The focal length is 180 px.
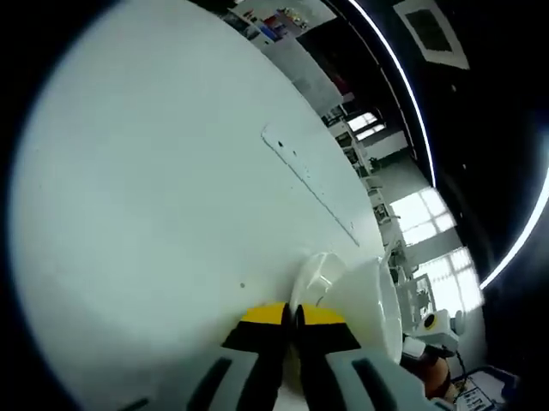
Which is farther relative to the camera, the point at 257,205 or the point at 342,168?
the point at 342,168

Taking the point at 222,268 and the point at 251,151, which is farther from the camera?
the point at 251,151

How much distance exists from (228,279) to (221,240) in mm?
26

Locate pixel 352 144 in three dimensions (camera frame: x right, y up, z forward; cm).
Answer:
(155.2, 185.8, 383.9)

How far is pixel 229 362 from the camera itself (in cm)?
5.1

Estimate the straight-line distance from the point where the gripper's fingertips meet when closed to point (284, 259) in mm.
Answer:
38

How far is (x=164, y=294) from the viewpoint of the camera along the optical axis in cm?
7.0

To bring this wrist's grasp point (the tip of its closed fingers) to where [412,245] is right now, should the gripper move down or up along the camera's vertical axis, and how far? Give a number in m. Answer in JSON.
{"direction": "down", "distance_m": 0.576}

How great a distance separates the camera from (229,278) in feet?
0.348

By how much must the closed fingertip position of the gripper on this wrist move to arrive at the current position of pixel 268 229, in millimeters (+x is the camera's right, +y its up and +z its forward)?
(-14, 45, 31)

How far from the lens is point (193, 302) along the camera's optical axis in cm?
8.1

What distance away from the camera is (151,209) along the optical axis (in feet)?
0.258

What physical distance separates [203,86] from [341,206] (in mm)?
330

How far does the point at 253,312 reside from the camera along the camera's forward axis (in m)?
0.102

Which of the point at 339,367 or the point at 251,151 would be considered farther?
the point at 251,151

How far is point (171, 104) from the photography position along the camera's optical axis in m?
0.104

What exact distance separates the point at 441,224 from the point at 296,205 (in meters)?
5.460

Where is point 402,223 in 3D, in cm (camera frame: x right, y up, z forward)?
(336.0, -5.0, 454.5)

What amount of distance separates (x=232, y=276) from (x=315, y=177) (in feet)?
0.776

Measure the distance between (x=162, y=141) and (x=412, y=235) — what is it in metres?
5.441

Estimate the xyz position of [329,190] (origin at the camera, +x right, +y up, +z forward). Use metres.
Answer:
(0.082, 0.062, 0.344)

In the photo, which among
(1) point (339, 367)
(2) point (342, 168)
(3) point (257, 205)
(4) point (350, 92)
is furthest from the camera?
(4) point (350, 92)

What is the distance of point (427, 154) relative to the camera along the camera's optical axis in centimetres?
372.5

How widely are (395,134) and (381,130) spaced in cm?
54.3

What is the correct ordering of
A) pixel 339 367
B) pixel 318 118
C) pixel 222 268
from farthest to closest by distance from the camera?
pixel 318 118 → pixel 222 268 → pixel 339 367

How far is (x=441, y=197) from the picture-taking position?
12.856 ft

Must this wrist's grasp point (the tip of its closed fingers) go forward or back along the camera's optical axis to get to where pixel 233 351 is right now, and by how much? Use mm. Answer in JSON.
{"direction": "back", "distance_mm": 66}
